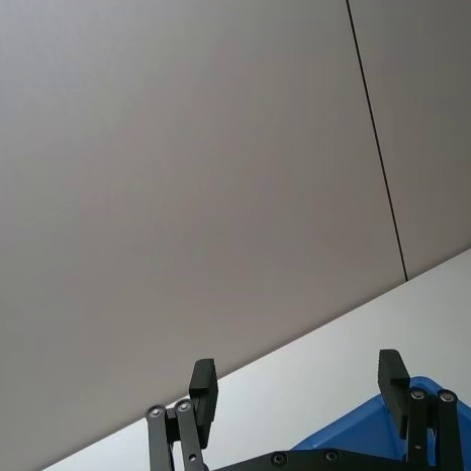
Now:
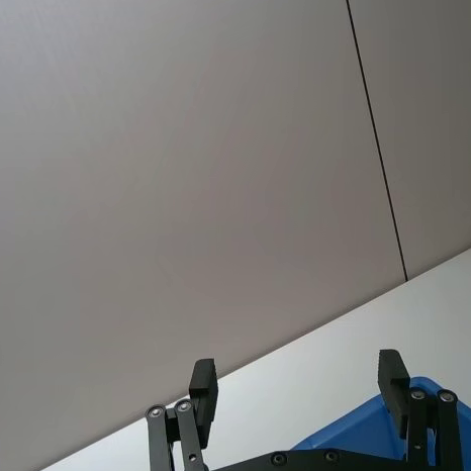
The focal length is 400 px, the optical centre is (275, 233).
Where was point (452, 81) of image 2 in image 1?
[452, 81]
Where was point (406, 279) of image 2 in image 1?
[406, 279]
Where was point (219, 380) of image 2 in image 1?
[220, 380]
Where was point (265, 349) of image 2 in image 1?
[265, 349]
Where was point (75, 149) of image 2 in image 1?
[76, 149]
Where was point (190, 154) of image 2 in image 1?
[191, 154]
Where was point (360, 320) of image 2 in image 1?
[360, 320]
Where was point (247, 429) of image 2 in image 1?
[247, 428]
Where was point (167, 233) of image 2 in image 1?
[167, 234]
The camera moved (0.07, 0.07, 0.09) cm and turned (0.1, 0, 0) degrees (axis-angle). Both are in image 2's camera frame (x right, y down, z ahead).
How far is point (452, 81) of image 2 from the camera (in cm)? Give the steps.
In image 1: (452, 81)
Lens distortion: small
With the camera's turn undone = (452, 81) rotated by (-0.1, 0, 0) degrees = (452, 82)
Parallax in y = 82 − 81 = 1 px, too small to triangulate
Estimated depth ≈ 65.8 cm
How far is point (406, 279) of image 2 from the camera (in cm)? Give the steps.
In image 1: (406, 279)
Lens distortion: small
With the camera's turn undone = (406, 279) rotated by (-0.1, 0, 0) degrees = (406, 280)
Parallax in y = 280 − 279 = 1 px, too small to triangulate
Estimated depth ≈ 70.4 cm
